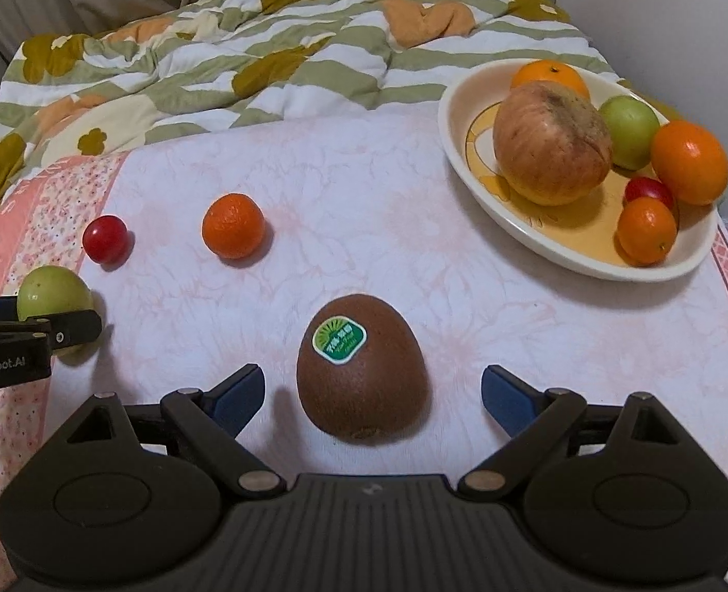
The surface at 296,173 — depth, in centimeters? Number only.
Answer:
24.0
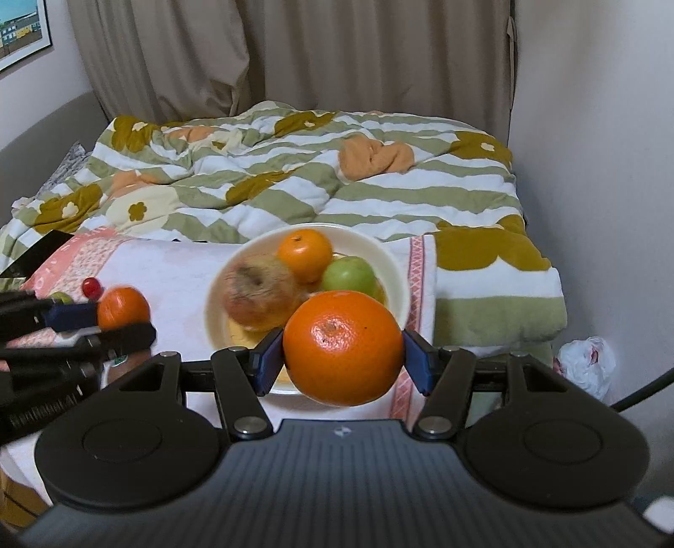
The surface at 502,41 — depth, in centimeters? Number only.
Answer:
84.7
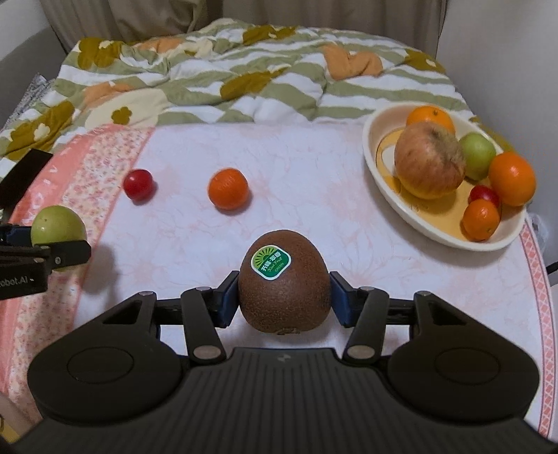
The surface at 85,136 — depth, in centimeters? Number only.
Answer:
31.3
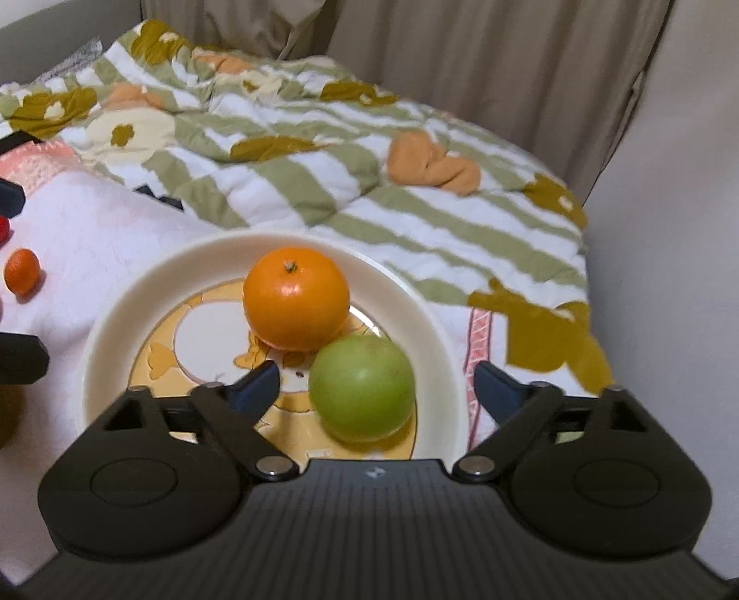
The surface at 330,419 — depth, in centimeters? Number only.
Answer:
15.0
